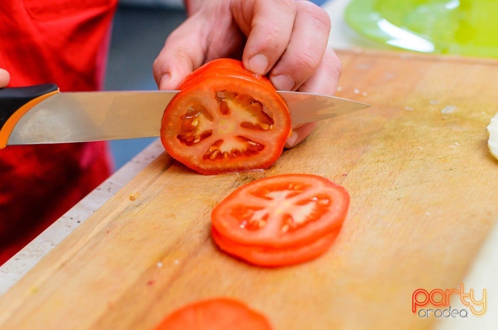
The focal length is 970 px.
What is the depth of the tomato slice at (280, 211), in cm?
48.5
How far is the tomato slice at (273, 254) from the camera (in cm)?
47.0
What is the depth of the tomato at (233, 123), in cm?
52.9
